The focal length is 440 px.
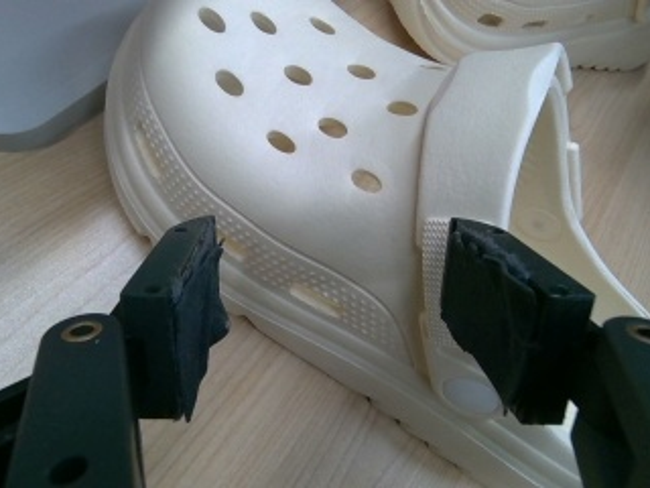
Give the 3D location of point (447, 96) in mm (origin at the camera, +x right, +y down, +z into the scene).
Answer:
(33, -40, 122)

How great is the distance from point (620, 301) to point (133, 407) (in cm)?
18.5

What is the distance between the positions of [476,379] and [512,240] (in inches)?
1.68

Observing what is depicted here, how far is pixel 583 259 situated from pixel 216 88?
5.83 inches

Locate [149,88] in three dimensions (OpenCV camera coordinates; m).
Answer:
(-0.055, -0.048, 0.133)

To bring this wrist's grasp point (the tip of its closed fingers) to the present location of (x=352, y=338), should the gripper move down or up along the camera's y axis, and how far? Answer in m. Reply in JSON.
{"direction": "down", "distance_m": 0.030}

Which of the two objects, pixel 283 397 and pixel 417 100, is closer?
pixel 417 100

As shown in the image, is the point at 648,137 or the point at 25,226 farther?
the point at 648,137

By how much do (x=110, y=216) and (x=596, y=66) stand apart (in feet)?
1.16

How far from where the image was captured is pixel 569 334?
0.07 m

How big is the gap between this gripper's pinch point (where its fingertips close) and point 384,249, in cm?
2.3

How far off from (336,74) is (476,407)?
0.11 metres

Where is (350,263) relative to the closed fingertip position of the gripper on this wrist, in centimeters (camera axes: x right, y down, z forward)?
(0.7, 0.4, 2.0)

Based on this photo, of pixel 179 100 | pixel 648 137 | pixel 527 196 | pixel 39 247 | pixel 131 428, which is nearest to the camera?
pixel 131 428

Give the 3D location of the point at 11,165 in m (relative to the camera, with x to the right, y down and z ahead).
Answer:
(-0.118, -0.029, 0.156)

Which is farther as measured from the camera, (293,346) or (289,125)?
(293,346)

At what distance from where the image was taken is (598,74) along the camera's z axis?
1.134ft

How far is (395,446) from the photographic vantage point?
17.9 centimetres

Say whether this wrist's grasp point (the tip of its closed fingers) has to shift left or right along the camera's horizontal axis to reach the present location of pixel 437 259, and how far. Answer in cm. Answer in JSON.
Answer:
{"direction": "right", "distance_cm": 2.4}

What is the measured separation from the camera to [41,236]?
0.497 feet

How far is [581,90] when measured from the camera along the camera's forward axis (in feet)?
1.08

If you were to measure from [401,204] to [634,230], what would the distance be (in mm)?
241

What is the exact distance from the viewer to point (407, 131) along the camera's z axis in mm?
130

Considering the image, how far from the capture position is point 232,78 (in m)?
0.14

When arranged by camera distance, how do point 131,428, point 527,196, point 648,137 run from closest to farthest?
point 131,428, point 527,196, point 648,137

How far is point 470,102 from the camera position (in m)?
0.12

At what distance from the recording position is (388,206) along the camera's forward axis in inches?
4.97
